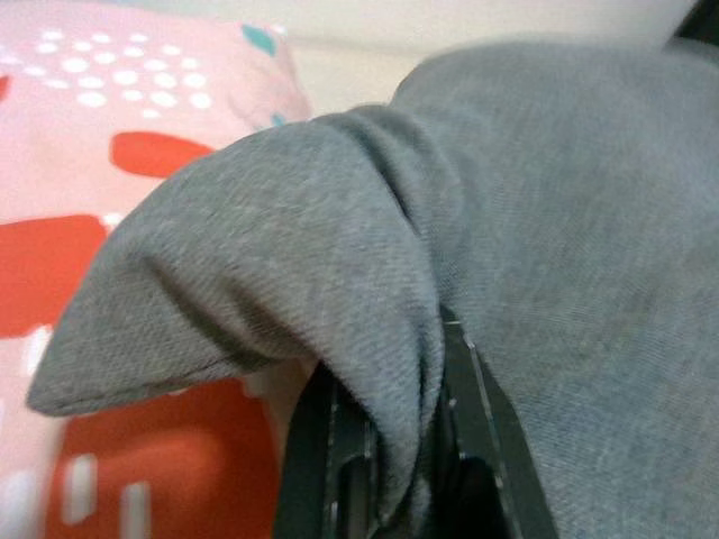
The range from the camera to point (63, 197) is 0.175 m.
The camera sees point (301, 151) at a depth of 0.083 m.
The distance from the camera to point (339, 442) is 0.064 m.
